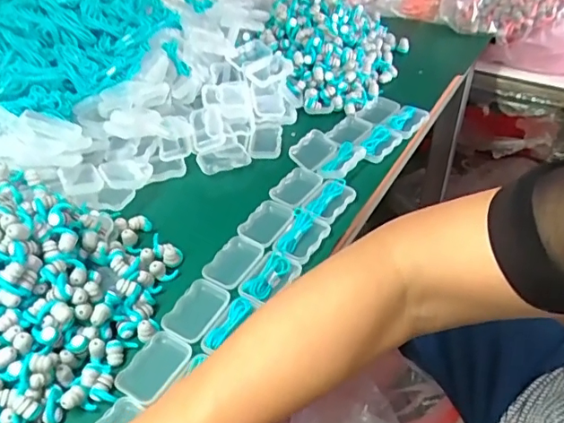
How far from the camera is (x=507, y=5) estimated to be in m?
0.707

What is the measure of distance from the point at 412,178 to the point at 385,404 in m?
0.866

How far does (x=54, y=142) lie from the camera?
49.5cm

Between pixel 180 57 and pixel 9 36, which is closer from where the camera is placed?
pixel 9 36

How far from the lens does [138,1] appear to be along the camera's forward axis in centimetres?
70.2

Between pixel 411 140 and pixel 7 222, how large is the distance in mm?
415

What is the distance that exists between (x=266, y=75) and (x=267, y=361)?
46.4cm

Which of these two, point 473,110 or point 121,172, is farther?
point 473,110

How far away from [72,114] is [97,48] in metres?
0.100

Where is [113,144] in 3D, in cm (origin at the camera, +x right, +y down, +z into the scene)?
(-18.7, -7.4, 56.8)

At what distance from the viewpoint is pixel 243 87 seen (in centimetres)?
63.7

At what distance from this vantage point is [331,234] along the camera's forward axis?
489 millimetres

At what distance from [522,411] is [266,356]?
0.289m

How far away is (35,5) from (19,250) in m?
0.361

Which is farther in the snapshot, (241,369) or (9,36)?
(9,36)

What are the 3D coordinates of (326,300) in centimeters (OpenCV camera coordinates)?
(2.6, 5.1, 29.5)

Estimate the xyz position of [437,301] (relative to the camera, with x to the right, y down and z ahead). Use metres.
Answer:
(0.089, 0.052, 0.295)

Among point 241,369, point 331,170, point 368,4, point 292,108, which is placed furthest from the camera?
point 368,4

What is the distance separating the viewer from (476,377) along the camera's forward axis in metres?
0.568

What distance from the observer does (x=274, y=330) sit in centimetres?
29.2

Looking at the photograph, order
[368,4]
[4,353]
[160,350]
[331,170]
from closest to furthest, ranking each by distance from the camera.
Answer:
1. [4,353]
2. [160,350]
3. [331,170]
4. [368,4]

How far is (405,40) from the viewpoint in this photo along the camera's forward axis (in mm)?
722

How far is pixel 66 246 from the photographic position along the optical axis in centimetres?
41.9
